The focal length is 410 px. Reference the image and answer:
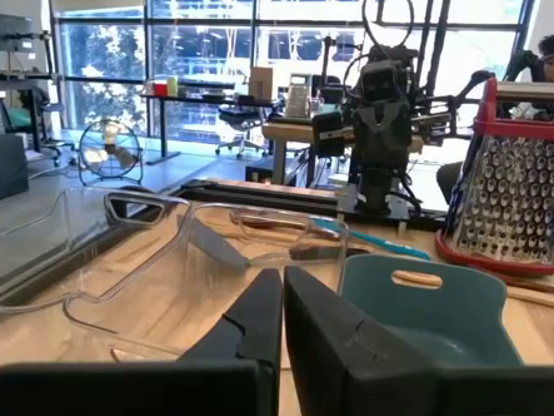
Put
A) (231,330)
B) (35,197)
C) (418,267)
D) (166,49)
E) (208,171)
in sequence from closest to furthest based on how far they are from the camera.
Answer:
(231,330), (418,267), (35,197), (208,171), (166,49)

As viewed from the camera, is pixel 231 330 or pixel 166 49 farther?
pixel 166 49

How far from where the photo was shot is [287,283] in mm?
94

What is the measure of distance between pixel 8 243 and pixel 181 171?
2.037m

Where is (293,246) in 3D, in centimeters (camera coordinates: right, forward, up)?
(2.3, 62.3, -5.8)

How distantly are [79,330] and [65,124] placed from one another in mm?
5685

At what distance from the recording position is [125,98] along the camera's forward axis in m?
5.008

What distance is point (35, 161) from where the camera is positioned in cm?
402.8

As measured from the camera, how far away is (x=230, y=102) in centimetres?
434.7

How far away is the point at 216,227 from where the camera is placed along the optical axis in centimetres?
67.1

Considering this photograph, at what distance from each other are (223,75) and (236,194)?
14.390ft

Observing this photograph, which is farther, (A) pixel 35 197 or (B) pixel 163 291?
(A) pixel 35 197

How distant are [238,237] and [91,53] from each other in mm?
5398

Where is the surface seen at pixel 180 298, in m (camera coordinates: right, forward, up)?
(-0.111, 0.455, -0.104)

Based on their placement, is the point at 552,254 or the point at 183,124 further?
the point at 183,124

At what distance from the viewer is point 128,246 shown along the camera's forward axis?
0.584m

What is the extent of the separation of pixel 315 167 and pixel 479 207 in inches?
105.51

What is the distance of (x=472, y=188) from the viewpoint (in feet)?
1.862

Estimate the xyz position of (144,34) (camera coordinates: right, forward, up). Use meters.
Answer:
(-1.639, 4.906, 2.136)

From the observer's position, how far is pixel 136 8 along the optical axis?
485.8cm

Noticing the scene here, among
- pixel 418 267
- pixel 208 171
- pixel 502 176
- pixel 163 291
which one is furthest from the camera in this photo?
pixel 208 171

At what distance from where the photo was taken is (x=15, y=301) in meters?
0.411

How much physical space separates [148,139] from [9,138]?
200.8 cm
